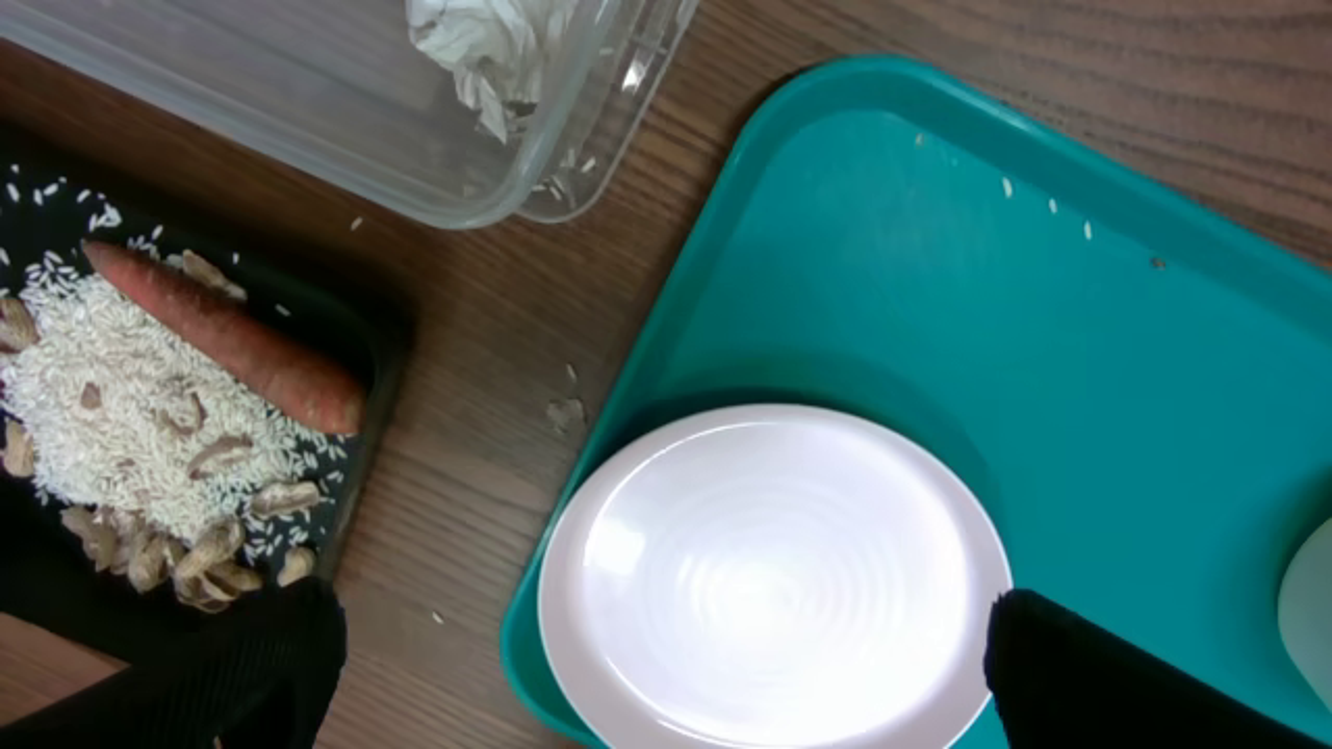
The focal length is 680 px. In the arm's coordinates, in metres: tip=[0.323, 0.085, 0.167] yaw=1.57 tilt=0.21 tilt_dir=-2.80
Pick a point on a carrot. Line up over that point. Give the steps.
Carrot: pixel (284, 371)
Spot straight below the gripper: (697, 348)
Error right in the picture: about -0.151 m
Error up in the picture: about -0.007 m
Picture right, in the arm's axes = (cos(yaw), sin(yaw)) = (cos(1.57), sin(1.57)) = (0.001, 1.000)
Picture up, in the arm's axes = (-sin(yaw), cos(yaw)) = (-1.000, 0.001)
Move = error right * picture right + error up * picture up = -0.151 * (0.001, 1.000) + (-0.007) * (-1.000, 0.001) = (0.007, -0.151) m
New position = tip + move = (0.323, 0.085) + (0.007, -0.151) = (0.330, -0.066) m
Distance to move = sqrt(0.007^2 + (-0.151)^2) = 0.151 m
Lined up already (within 0.02 m)? 0.151 >= 0.02, so no
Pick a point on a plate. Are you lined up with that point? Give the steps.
Plate: pixel (775, 571)
Spot straight below the gripper: (697, 348)
Error right in the picture: about 0.035 m
Error up in the picture: about -0.095 m
Picture right, in the arm's axes = (cos(yaw), sin(yaw)) = (cos(1.57), sin(1.57)) = (0.001, 1.000)
Picture up, in the arm's axes = (-sin(yaw), cos(yaw)) = (-1.000, 0.001)
Move = error right * picture right + error up * picture up = 0.035 * (0.001, 1.000) + (-0.095) * (-1.000, 0.001) = (0.095, 0.035) m
New position = tip + move = (0.323, 0.085) + (0.095, 0.035) = (0.418, 0.120) m
Distance to move = sqrt(0.095^2 + 0.035^2) = 0.101 m
Lined up (within 0.02 m)? 0.101 >= 0.02, so no
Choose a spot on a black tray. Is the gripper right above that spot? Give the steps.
Black tray: pixel (75, 602)
Spot straight below the gripper: (697, 348)
Error right in the picture: about -0.277 m
Error up in the picture: about -0.122 m
Picture right, in the arm's axes = (cos(yaw), sin(yaw)) = (cos(1.57), sin(1.57)) = (0.001, 1.000)
Picture up, in the arm's axes = (-sin(yaw), cos(yaw)) = (-1.000, 0.001)
Move = error right * picture right + error up * picture up = -0.277 * (0.001, 1.000) + (-0.122) * (-1.000, 0.001) = (0.122, -0.277) m
New position = tip + move = (0.323, 0.085) + (0.122, -0.277) = (0.445, -0.192) m
Distance to move = sqrt(0.122^2 + (-0.277)^2) = 0.303 m
Lined up (within 0.02 m)? 0.303 >= 0.02, so no
